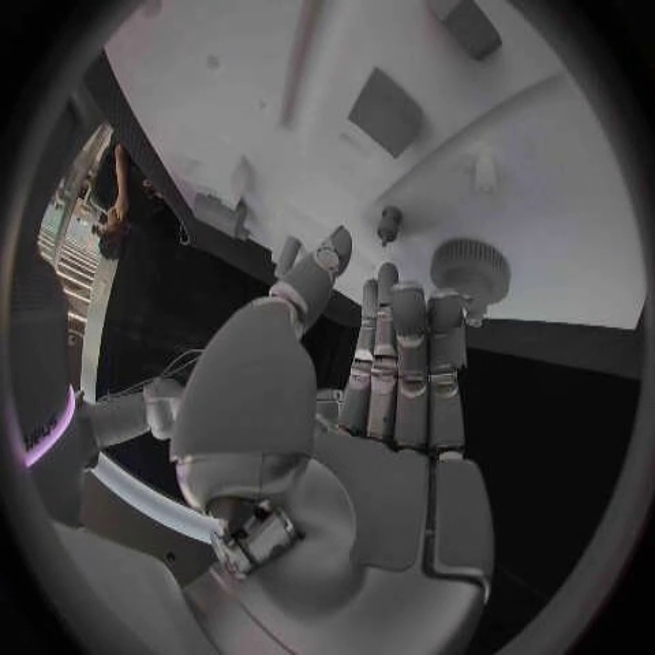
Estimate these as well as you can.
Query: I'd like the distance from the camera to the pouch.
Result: I can't find the pouch in this picture.
Query: Find a small gear. Give the pixel, then the depth in mm.
Result: (468, 268), 94 mm
Query: What's the spatial distance between the short peg at (390, 219) and pixel (422, 214)?
Result: 20 mm
